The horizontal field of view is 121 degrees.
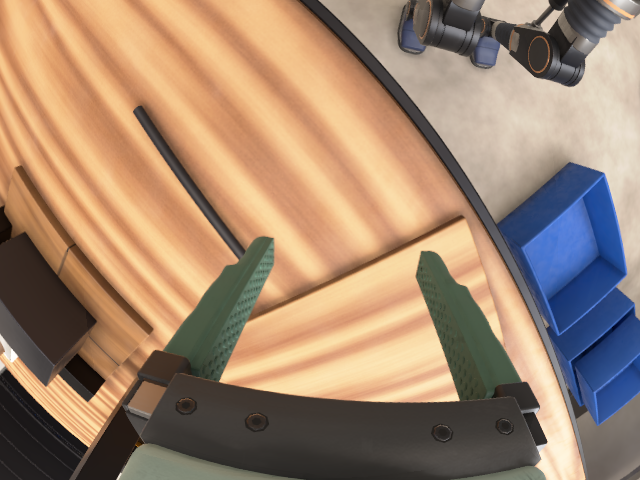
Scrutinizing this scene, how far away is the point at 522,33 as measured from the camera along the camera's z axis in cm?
49.1

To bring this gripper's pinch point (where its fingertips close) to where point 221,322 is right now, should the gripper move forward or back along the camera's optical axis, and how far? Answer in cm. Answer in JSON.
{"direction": "back", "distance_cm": 7.3}

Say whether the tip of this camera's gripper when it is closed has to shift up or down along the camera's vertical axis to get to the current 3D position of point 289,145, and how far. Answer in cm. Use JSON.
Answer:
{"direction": "up", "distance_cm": 8.1}

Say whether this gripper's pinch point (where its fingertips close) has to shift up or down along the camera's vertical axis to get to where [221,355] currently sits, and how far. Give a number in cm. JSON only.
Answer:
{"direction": "down", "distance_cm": 2.8}

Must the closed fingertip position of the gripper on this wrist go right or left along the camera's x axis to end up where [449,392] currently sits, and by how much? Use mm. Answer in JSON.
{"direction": "right", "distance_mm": 133}

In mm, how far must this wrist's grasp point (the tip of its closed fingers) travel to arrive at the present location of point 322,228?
80

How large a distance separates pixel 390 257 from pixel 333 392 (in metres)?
0.173

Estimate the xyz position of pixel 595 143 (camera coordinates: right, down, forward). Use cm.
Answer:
(116.7, -40.9, 86.2)

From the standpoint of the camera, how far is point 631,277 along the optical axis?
106.3cm

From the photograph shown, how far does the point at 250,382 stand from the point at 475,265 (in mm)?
263

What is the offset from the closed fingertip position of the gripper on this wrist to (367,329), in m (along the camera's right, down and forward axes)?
(0.029, 0.072, 0.099)

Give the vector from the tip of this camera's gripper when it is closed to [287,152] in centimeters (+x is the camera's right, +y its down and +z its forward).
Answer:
(-3.9, -7.6, 5.5)

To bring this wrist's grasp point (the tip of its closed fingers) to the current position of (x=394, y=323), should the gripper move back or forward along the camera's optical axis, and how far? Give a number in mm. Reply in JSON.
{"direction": "forward", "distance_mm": 94}

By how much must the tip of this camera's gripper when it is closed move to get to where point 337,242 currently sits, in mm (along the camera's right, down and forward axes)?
(-1, -8, 80)

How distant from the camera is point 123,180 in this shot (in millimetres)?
242

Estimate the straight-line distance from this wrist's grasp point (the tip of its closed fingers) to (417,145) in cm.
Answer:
10.9

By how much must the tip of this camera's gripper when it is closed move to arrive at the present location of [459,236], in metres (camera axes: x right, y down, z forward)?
(0.097, -0.013, 0.058)

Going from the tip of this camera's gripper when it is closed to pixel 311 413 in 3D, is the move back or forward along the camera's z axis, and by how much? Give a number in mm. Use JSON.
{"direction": "back", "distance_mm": 113}

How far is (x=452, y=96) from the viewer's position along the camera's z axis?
89.3 centimetres

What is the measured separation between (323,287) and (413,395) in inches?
6.88
